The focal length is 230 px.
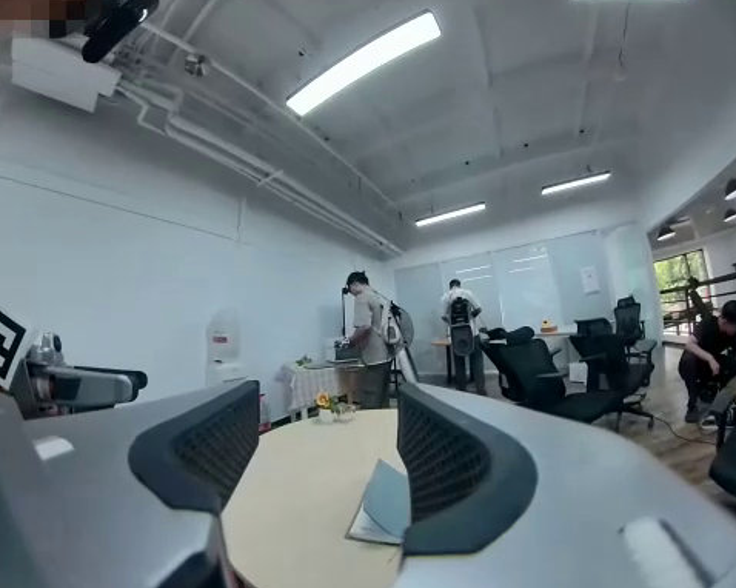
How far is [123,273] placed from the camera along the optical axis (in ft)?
3.94

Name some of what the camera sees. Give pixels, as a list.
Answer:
- notebook (382,502)

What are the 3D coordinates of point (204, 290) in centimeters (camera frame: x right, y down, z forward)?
(-151.1, -1.0, 182.5)

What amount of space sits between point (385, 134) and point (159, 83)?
2.67 metres

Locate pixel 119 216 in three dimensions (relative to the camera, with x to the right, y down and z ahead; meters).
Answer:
(-1.954, -0.583, 1.143)

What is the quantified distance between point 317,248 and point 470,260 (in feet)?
10.13

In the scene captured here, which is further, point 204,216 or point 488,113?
point 488,113

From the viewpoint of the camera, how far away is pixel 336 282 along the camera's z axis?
3.67 m

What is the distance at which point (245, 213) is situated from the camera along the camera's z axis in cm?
229.5

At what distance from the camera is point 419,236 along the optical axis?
5.09 meters

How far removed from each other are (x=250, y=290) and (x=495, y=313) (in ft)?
13.95

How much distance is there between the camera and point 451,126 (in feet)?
9.01

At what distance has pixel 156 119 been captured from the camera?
110.8 centimetres

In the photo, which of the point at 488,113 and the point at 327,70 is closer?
the point at 327,70

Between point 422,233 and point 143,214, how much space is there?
4.92 m

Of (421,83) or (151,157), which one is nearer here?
(151,157)

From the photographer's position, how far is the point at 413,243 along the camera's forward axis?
5.15 m

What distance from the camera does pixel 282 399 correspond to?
2489mm
